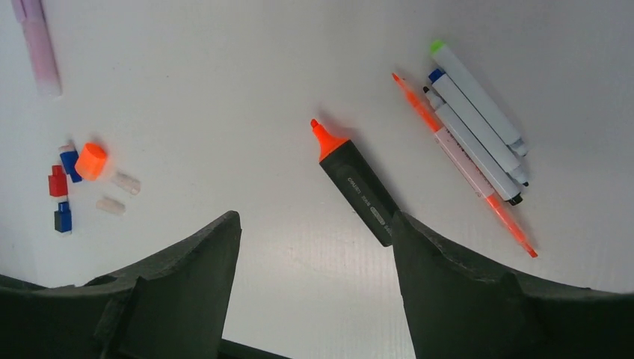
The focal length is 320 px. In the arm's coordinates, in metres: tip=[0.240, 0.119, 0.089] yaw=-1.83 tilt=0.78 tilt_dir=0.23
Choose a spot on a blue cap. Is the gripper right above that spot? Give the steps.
Blue cap: at (436, 74)
Going straight down, the gripper lands at: (361, 184)
Gap right in the image ≈ 0.041 m
Gap up in the image ≈ 0.068 m
Image right, in the arm's axes = (cos(yaw), sin(yaw)) = (cos(-1.83), sin(-1.83)) = (-0.256, -0.967)
Image up, in the arm's axes = (-sin(yaw), cos(yaw)) = (0.967, -0.256)
Move = gap right · image right + gap up · image up = 0.041 · (-0.256, -0.967) + 0.068 · (0.967, -0.256) = (0.055, -0.057) m
Goal = tip + move = (0.240, 0.119) + (0.055, -0.057) = (0.295, 0.062) m
Length of the move = √(0.055² + (-0.057)²) = 0.079 m
Lined up (within 0.02 m)? 0.079 ≥ 0.02, so no
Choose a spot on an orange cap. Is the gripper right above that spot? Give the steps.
Orange cap: at (91, 161)
Going straight down, the gripper lands at: (361, 184)
Gap right in the image ≈ -0.280 m
Gap up in the image ≈ -0.005 m (measured parallel to the ground, though from here the point appears above the landing spot)
Image right, in the arm's axes = (cos(yaw), sin(yaw)) = (cos(-1.83), sin(-1.83)) = (-0.256, -0.967)
Image up, in the arm's axes = (-sin(yaw), cos(yaw)) = (0.967, -0.256)
Move = gap right · image right + gap up · image up = -0.280 · (-0.256, -0.967) + (-0.005) · (0.967, -0.256) = (0.067, 0.272) m
Goal = tip + move = (0.240, 0.119) + (0.067, 0.272) = (0.307, 0.391) m
Length of the move = √(0.067² + 0.272²) = 0.280 m
Lined up (within 0.02 m)? 0.280 ≥ 0.02, so no
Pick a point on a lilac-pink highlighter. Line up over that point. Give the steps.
Lilac-pink highlighter: at (40, 54)
Going straight down, the gripper lands at: (361, 184)
Gap right in the image ≈ -0.343 m
Gap up in the image ≈ 0.100 m
Image right, in the arm's axes = (cos(yaw), sin(yaw)) = (cos(-1.83), sin(-1.83)) = (-0.256, -0.967)
Image up, in the arm's axes = (-sin(yaw), cos(yaw)) = (0.967, -0.256)
Move = gap right · image right + gap up · image up = -0.343 · (-0.256, -0.967) + 0.100 · (0.967, -0.256) = (0.185, 0.306) m
Goal = tip + move = (0.240, 0.119) + (0.185, 0.306) = (0.425, 0.425) m
Length of the move = √(0.185² + 0.306²) = 0.358 m
Lined up to begin with (within 0.02 m)? 0.358 ≥ 0.02, so no
